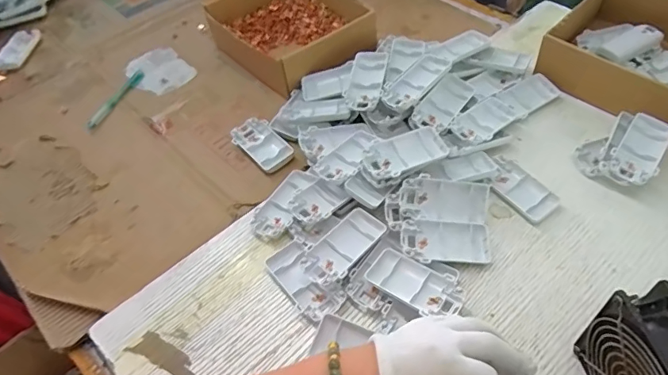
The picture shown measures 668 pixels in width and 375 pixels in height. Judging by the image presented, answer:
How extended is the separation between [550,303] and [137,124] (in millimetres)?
588

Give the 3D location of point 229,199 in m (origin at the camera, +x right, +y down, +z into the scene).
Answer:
(-0.127, 0.015, 0.600)

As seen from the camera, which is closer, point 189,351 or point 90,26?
point 189,351

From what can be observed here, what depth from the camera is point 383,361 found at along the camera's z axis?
0.36 m

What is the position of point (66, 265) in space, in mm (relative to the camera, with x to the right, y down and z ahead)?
(-300, 89, 563)

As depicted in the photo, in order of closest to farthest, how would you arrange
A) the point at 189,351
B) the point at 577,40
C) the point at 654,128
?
the point at 189,351 → the point at 654,128 → the point at 577,40

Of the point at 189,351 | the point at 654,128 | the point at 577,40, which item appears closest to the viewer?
the point at 189,351

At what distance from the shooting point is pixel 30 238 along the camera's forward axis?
23.19 inches

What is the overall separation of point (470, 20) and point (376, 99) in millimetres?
312

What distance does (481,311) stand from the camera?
0.46 meters

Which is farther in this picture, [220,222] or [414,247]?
[220,222]

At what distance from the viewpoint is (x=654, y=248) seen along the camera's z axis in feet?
1.55

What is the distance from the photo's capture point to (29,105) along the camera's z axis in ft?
2.44

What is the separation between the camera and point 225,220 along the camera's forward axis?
578mm

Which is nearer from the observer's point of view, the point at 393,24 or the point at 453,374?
the point at 453,374

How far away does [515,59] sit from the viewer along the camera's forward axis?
650 millimetres

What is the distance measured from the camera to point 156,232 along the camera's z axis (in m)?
0.58

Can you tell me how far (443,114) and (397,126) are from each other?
6.0cm

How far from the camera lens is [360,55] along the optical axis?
0.64 metres

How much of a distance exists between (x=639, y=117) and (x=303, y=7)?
1.745ft

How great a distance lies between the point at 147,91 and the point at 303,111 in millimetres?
264

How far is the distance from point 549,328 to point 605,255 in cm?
11.0

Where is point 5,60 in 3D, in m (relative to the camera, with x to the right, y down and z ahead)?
(-0.521, -0.201, 0.814)
